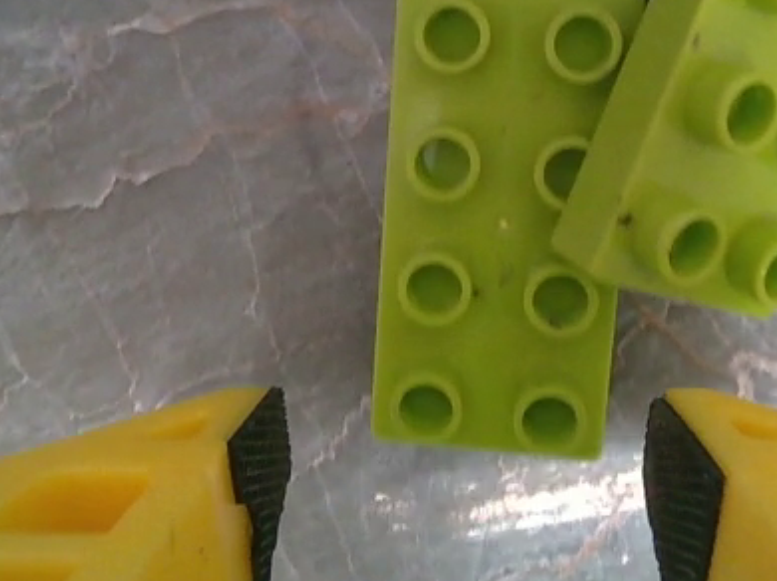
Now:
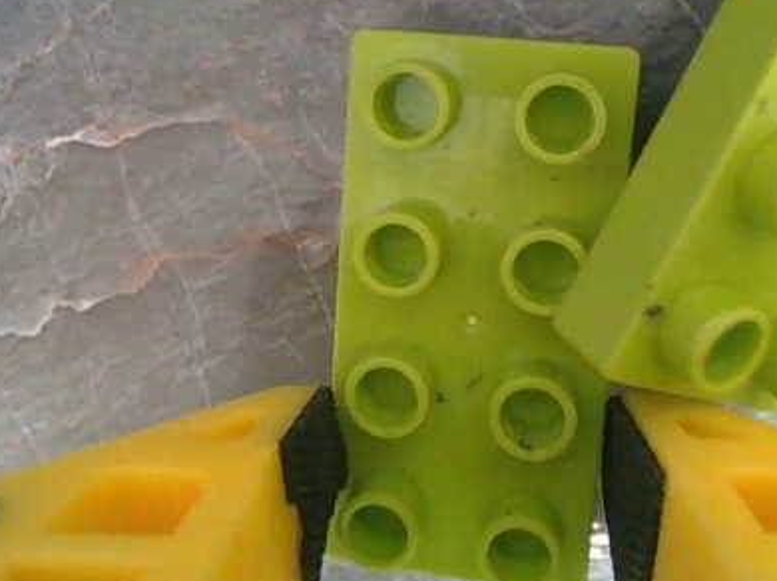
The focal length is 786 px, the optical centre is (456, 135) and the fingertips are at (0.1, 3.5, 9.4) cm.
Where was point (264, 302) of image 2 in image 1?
[304, 169]
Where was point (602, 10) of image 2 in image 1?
out of view
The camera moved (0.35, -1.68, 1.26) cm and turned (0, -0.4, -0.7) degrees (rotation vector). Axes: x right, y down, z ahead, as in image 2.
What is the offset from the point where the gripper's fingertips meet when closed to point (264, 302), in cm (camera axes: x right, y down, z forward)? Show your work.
Same point in image 1: (304, 169)
Lens distortion: small
Corrected for the turn = (304, 169) rotated by (0, 0.4, 0.7) degrees = (309, 167)
Shift in y = 167 - 302 = -135 px
Pixels from centre = 167 - 135 = 32 px
Depth = (focal length * move down - pixels from centre * move ahead) / shift = (786 * (-1.68) - 32 * 1.26) / (-135) = (-1320.48 - 40.32) / (-135) = -1360.8 / (-135) = 10.1 cm
Right of the camera = (x - centre x) * depth / focal length = (264 - 456) * 10.1 / 786 = -2.5 cm
Down from the camera = (y - centre y) * depth / focal length = (302 - 135) * 10.1 / 786 = 2.1 cm
From the fingertips = (right, down, depth) - fingertips = (-2.5, 2.1, 10.1) - (0.1, 3.5, 9.4) = (-2.6, -1.4, 0.7) cm
Would closing now pinch that exact spot? maybe
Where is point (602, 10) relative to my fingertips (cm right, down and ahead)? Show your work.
Same point in image 1: out of view, so can't triangulate
Estimated depth ≈ 9.4 cm
Right of the camera = (x - centre x) * depth / focal length = (602 - 456) * 9.4 / 786 = 1.7 cm
Down from the camera = (y - centre y) * depth / focal length = (10 - 135) * 9.4 / 786 = -1.5 cm
From the fingertips = (right, down, depth) - fingertips = (1.7, -1.5, 9.4) - (0.1, 3.5, 9.4) = (1.6, -5.0, 0.0) cm
Would closing now pinch that exact spot? no
